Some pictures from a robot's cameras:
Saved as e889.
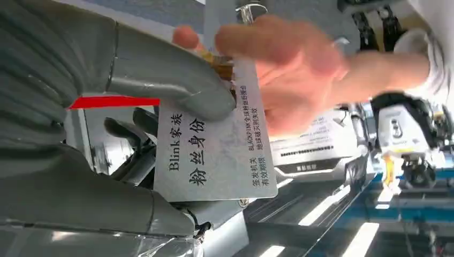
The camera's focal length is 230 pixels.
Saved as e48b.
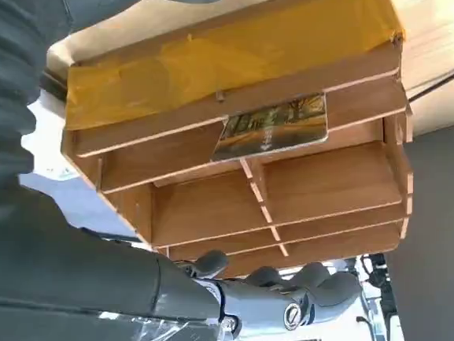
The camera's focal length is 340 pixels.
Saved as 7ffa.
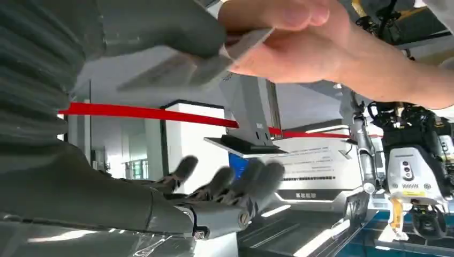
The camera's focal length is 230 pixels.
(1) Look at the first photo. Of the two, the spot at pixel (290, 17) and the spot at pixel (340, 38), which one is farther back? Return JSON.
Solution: {"answer": "spot at pixel (340, 38)"}
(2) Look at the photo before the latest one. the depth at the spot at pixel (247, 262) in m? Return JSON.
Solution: {"answer_m": 0.30}
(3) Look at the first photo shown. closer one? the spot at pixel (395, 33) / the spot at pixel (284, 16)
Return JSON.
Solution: {"answer": "spot at pixel (395, 33)"}
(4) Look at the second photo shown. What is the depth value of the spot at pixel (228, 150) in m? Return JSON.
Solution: {"answer_m": 0.16}
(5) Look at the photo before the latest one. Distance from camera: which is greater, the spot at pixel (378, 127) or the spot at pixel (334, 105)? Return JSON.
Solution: {"answer": "spot at pixel (378, 127)"}
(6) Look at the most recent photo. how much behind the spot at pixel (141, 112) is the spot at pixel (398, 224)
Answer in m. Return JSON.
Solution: {"answer_m": 0.50}
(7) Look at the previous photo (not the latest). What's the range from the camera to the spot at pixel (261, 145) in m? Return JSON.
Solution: {"answer_m": 0.15}
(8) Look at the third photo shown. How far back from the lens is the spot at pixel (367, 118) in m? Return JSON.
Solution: {"answer_m": 1.92}
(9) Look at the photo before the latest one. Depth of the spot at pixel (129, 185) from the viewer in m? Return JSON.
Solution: {"answer_m": 0.23}
